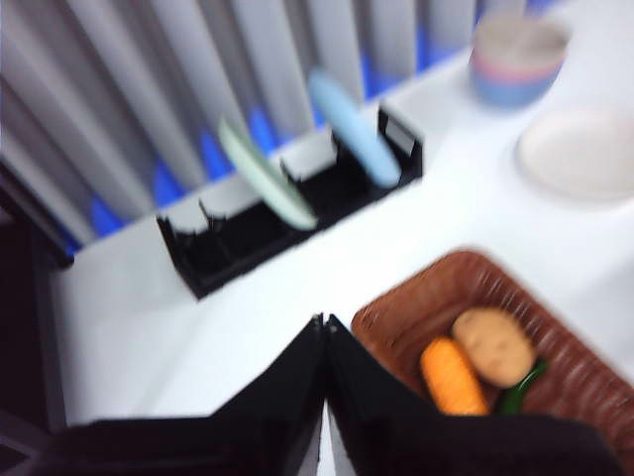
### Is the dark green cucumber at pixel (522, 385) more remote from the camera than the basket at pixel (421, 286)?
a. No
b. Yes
a.

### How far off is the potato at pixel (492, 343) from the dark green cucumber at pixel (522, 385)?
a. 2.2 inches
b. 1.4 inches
a.

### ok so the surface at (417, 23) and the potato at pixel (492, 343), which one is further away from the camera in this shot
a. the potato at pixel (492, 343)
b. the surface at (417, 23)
b.

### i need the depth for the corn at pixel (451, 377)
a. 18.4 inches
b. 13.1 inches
a.

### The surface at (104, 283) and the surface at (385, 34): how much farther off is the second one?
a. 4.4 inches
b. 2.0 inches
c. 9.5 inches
a.

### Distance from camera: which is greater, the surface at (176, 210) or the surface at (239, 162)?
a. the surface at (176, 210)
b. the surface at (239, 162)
a.

